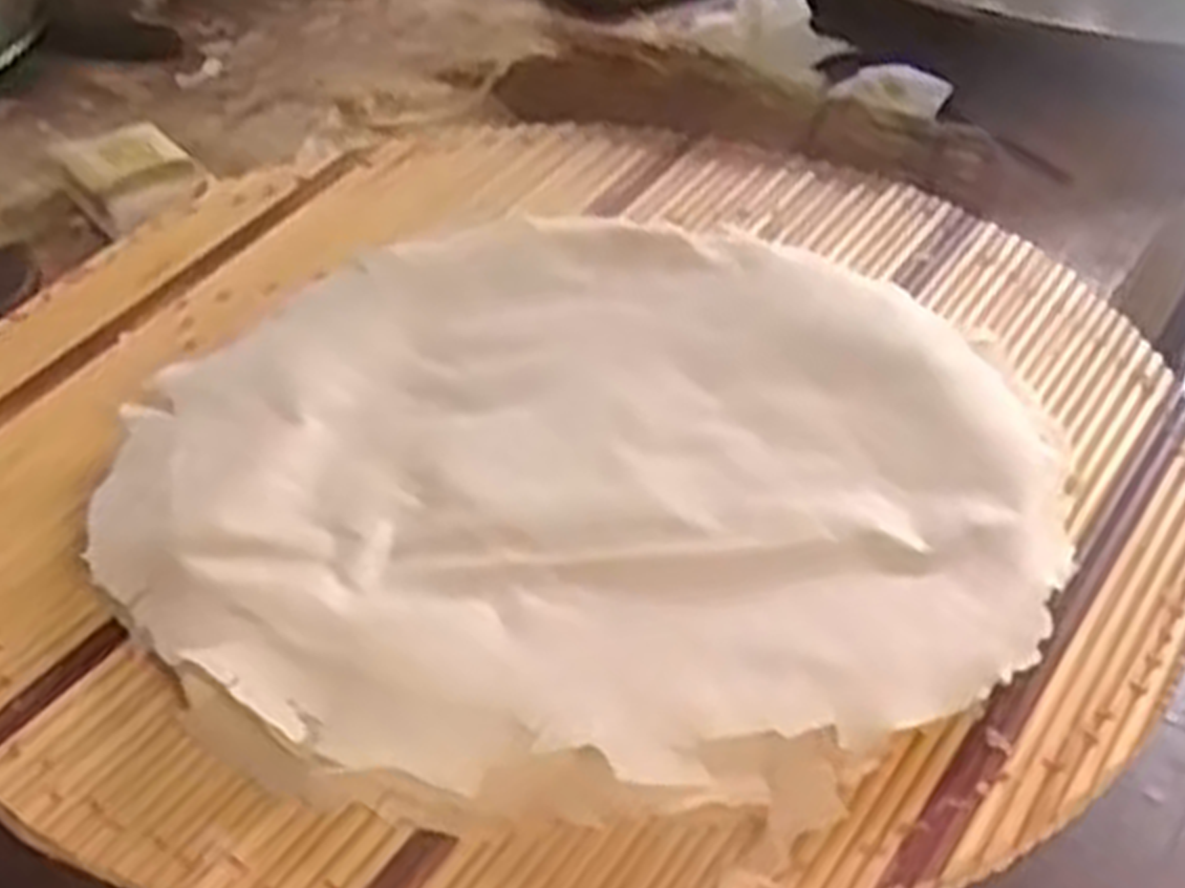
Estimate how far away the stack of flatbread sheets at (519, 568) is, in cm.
63.6
